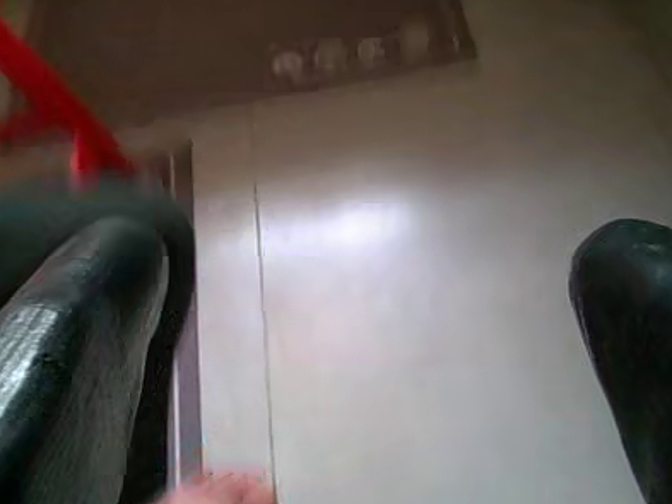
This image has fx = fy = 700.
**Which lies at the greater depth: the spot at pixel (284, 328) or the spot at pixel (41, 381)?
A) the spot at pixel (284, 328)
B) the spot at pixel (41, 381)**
A) the spot at pixel (284, 328)

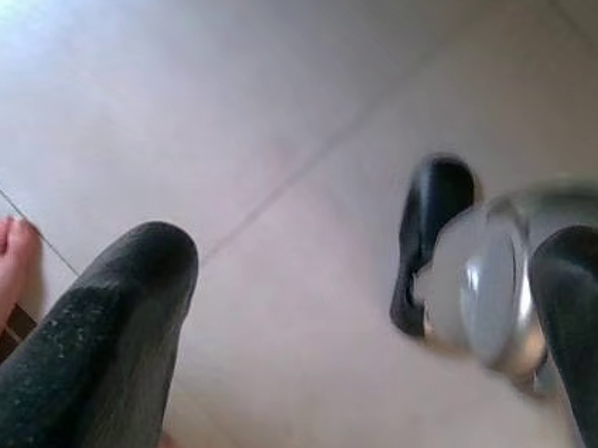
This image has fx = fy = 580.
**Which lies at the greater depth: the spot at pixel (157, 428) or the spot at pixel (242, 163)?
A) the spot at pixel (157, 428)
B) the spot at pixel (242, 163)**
B) the spot at pixel (242, 163)

